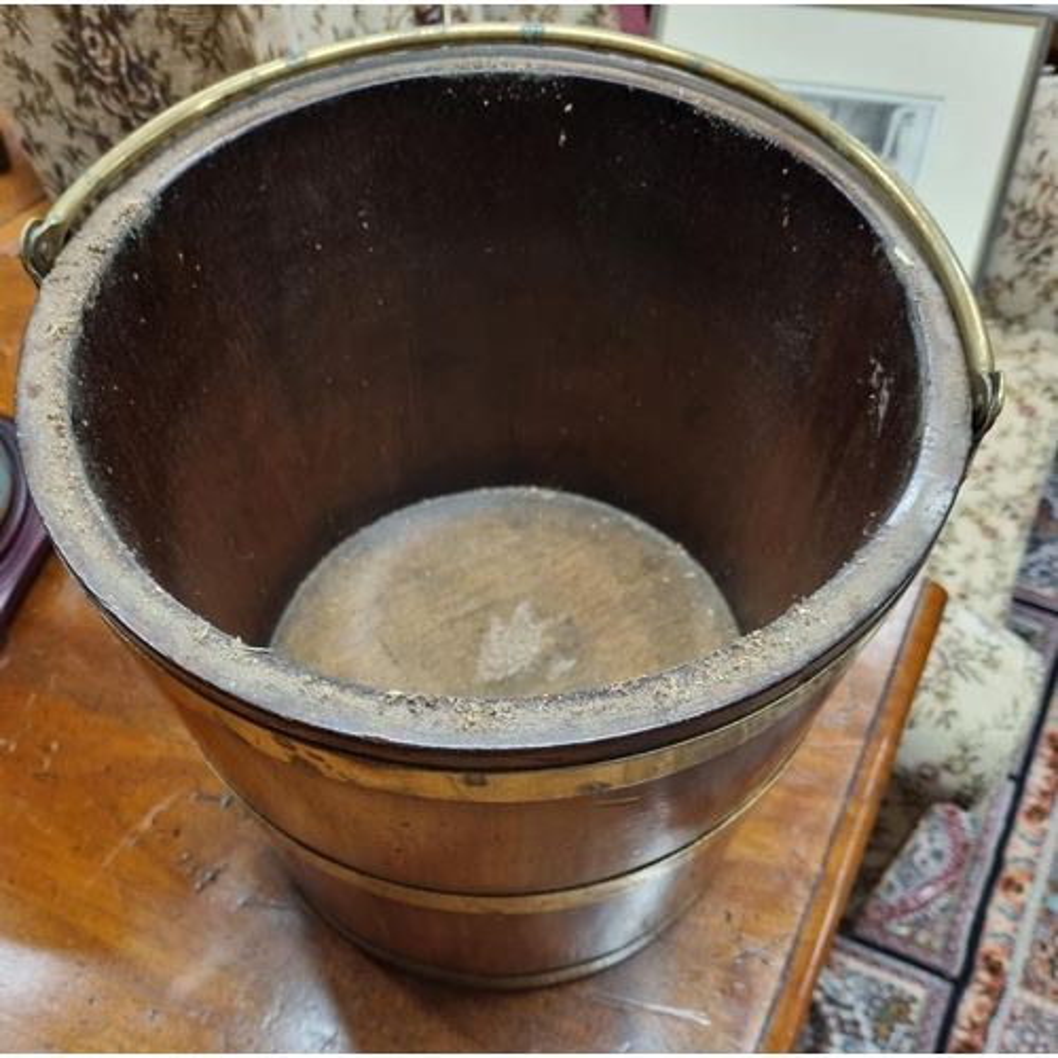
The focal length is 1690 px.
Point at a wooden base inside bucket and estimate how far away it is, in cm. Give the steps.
Position in the image: (502, 599)
Edge pixels: (286, 612), (722, 595)
Apparent span = √((722 - 286)² + (612 - 595)²) = 436 px
Physical span ≈ 21.7 cm
Depth = focal length × physical span / apparent span = 1690 × 21.7 / 436 = 84.1 cm
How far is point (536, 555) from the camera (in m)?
0.859
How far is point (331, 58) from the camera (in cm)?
72.6
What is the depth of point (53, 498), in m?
0.581
